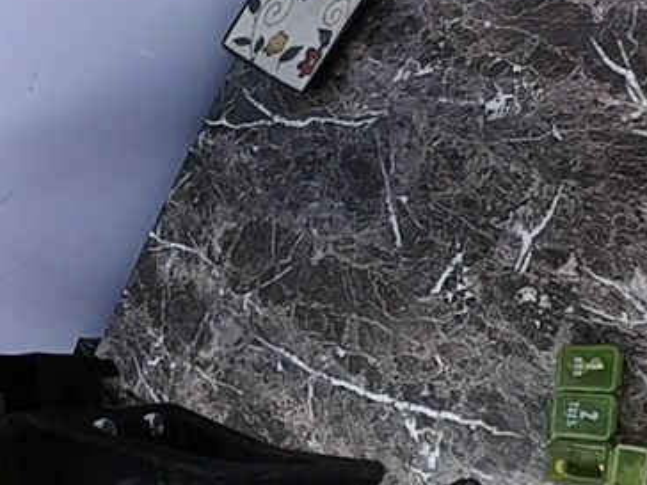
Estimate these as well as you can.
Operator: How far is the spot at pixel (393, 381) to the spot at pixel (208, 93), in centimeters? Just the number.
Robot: 50
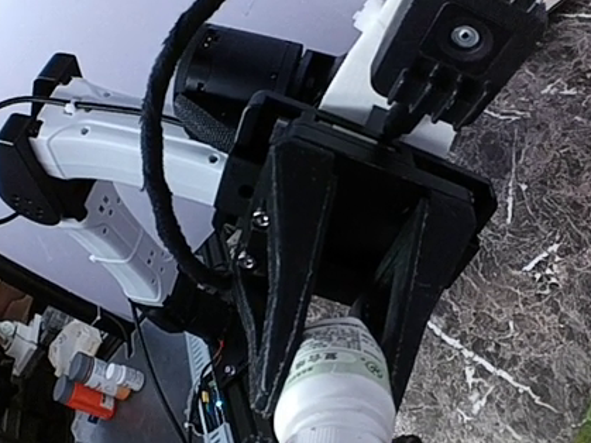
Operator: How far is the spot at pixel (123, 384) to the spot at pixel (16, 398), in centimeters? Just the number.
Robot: 310
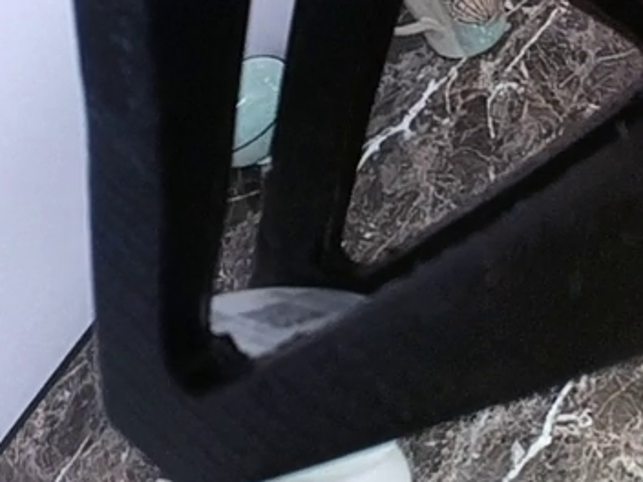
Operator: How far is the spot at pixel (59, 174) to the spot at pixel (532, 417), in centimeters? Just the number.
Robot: 42
